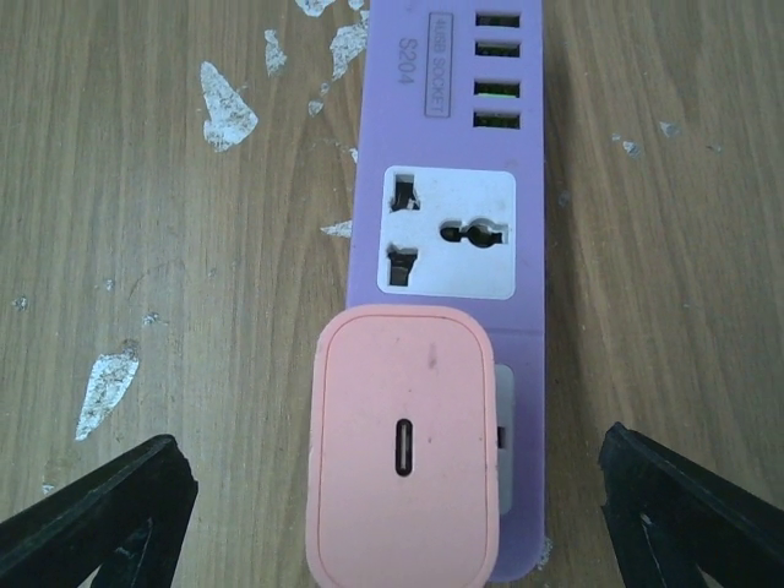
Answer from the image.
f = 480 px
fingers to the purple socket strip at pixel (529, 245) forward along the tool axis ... 4.2 cm.
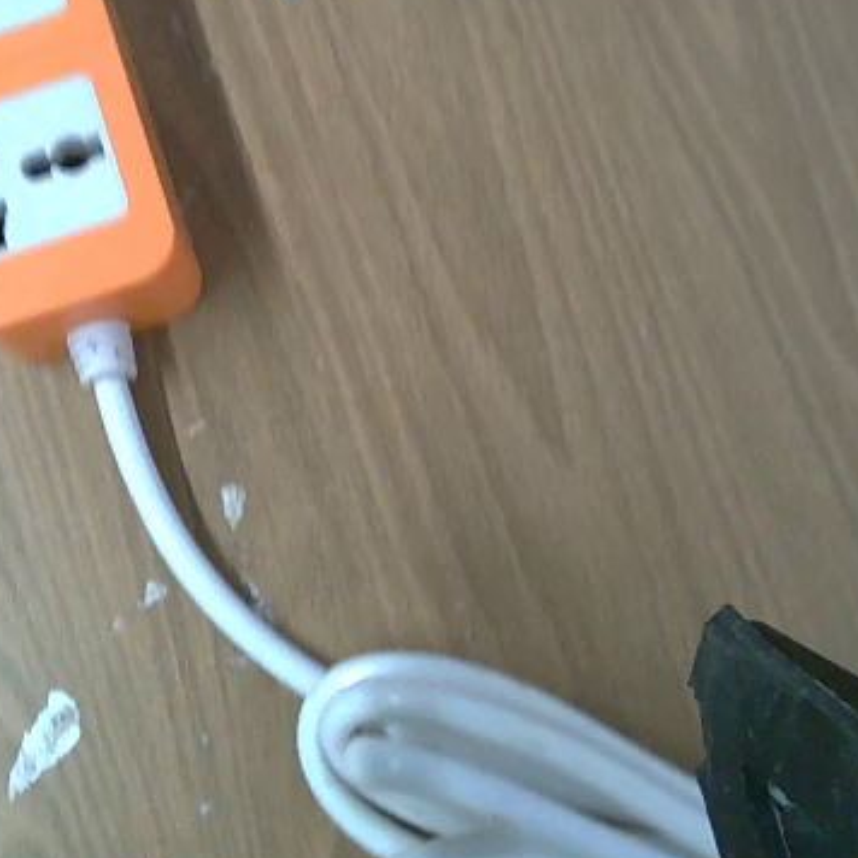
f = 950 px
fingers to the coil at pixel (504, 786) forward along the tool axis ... 4.9 cm.
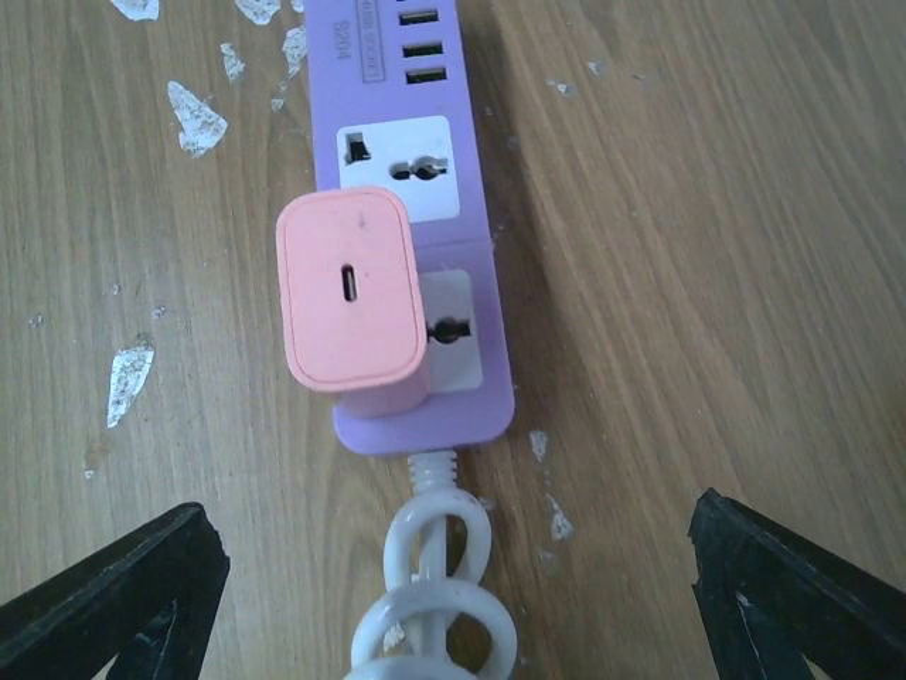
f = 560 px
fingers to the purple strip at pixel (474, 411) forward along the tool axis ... 5.1 cm.
